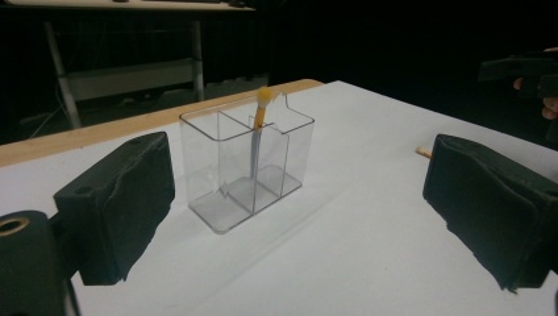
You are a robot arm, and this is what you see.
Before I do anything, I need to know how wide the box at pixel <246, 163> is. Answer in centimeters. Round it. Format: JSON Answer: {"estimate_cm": 13}
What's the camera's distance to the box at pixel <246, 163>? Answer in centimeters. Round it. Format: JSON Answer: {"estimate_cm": 25}
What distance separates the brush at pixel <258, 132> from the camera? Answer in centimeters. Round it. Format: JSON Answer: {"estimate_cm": 24}
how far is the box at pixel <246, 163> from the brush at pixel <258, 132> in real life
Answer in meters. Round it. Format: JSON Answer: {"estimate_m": 0.03}
